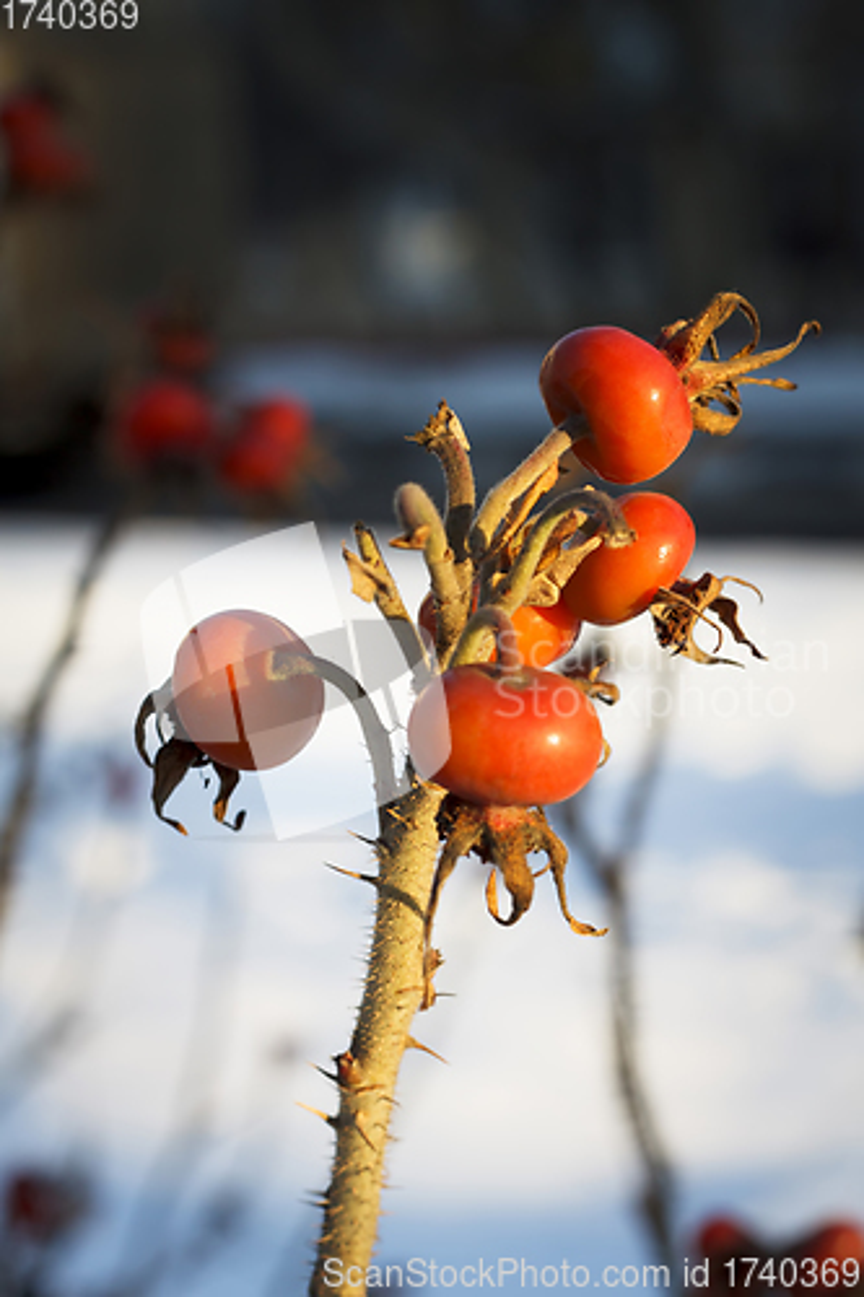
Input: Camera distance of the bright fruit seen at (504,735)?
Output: 19.5 centimetres.
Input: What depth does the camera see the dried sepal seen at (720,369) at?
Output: 23.3 centimetres.
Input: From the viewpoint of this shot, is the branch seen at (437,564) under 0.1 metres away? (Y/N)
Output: N.
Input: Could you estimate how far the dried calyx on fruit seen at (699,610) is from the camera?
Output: 22.1 centimetres.
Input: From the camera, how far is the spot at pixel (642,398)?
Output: 21.9 centimetres.
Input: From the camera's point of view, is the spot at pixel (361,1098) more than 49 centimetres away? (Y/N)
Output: N.
